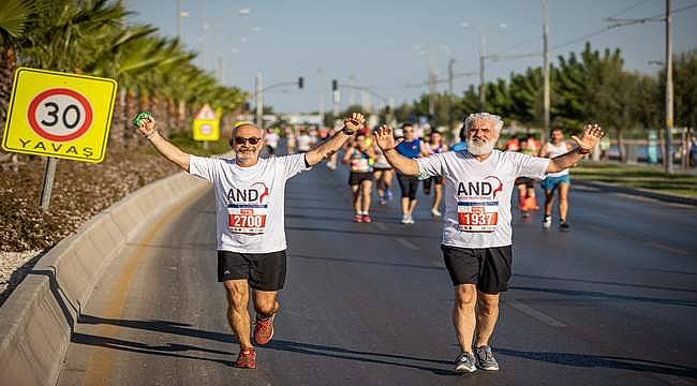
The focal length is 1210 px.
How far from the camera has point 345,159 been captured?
2152cm

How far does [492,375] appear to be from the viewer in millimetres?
7668

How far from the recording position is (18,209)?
14.6 meters

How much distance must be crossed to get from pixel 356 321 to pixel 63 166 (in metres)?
16.7

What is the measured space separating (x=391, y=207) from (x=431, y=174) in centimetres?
1675

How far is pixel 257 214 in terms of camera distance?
25.6 feet

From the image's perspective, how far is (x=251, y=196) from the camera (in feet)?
25.6

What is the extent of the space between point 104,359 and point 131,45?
21.7 metres

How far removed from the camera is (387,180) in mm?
23609

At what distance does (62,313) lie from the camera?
883cm

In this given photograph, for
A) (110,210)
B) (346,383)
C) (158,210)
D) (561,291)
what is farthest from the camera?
(158,210)

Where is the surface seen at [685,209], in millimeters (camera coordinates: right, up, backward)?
(7102, -350, -25500)

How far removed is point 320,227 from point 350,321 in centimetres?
989

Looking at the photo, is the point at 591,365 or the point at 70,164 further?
the point at 70,164

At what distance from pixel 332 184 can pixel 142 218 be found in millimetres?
15433

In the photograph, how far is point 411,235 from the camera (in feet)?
59.6

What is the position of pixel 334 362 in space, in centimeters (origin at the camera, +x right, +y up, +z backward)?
(-10, -113, -807)

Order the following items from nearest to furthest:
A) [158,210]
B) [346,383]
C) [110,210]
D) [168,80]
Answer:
1. [346,383]
2. [110,210]
3. [158,210]
4. [168,80]

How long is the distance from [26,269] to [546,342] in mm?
4922

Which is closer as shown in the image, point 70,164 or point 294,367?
point 294,367

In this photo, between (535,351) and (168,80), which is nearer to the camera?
(535,351)

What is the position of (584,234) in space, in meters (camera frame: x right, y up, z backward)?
(3.68, -0.64, -18.83)

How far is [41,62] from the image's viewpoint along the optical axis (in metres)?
22.5
